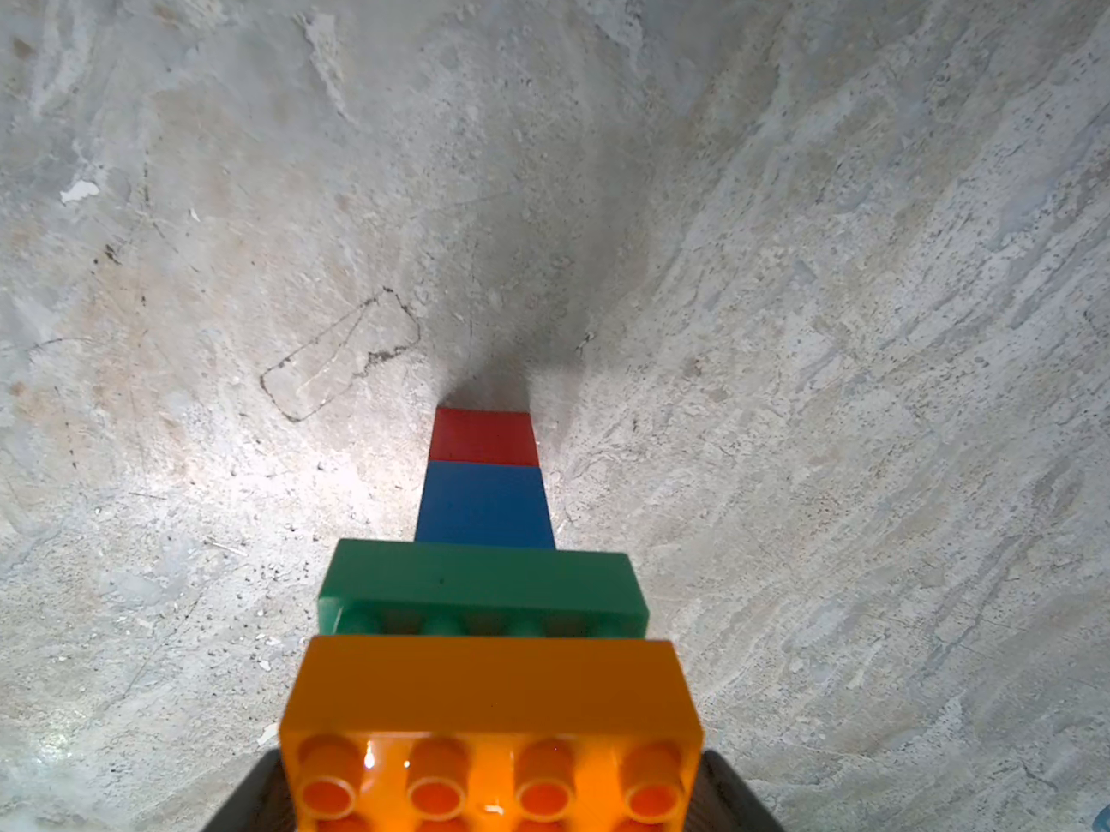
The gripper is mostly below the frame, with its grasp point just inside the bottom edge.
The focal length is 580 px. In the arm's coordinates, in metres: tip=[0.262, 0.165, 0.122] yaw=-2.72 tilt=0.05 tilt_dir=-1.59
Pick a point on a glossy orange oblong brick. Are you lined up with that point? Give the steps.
Glossy orange oblong brick: at (552, 718)
Where the gripper would land: (488, 786)
Offset right in the image ≈ 0.008 m
Offset up in the image ≈ 0.016 m
Image right, in the arm's axes = (cos(yaw), sin(yaw)) = (cos(-2.72), sin(-2.72)) = (-0.912, -0.409)
Image up, in the arm's axes = (-sin(yaw), cos(yaw)) = (0.409, -0.912)
Move = offset right × image right + offset up × image up = 0.008 × (-0.912, -0.409) + 0.016 × (0.409, -0.912) = (-0.001, -0.018) m
Goal = tip + move = (0.262, 0.165) + (-0.001, -0.018) = (0.261, 0.147) m
Length of the move = √((-0.001)² + (-0.018)²) = 0.018 m
Lined up (within 0.02 m)? 0.018 < 0.02, so yes
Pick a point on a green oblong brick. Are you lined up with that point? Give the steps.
Green oblong brick: at (415, 586)
Where the gripper would land: (488, 786)
Offset right in the image ≈ -0.014 m
Offset up in the image ≈ 0.017 m
Image right, in the arm's axes = (cos(yaw), sin(yaw)) = (cos(-2.72), sin(-2.72)) = (-0.912, -0.409)
Image up, in the arm's axes = (-sin(yaw), cos(yaw)) = (0.409, -0.912)
Move = offset right × image right + offset up × image up = -0.014 × (-0.912, -0.409) + 0.017 × (0.409, -0.912) = (0.020, -0.010) m
Goal = tip + move = (0.262, 0.165) + (0.020, -0.010) = (0.282, 0.155) m
Length of the move = √(0.020² + (-0.010)²) = 0.022 m
Lined up (within 0.02 m)? 0.022 ≥ 0.02, so no
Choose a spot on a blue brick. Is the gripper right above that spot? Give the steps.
Blue brick: at (483, 504)
Where the gripper would land: (488, 786)
Offset right in the image ≈ 0.000 m
Offset up in the image ≈ 0.014 m
Image right, in the arm's axes = (cos(yaw), sin(yaw)) = (cos(-2.72), sin(-2.72)) = (-0.912, -0.409)
Image up, in the arm's axes = (-sin(yaw), cos(yaw)) = (0.409, -0.912)
Move = offset right × image right + offset up × image up = 0.000 × (-0.912, -0.409) + 0.014 × (0.409, -0.912) = (0.006, -0.013) m
Goal = tip + move = (0.262, 0.165) + (0.006, -0.013) = (0.268, 0.152) m
Length of the move = √(0.006² + (-0.013)²) = 0.014 m
Lined up (within 0.02 m)? 0.014 < 0.02, so yes
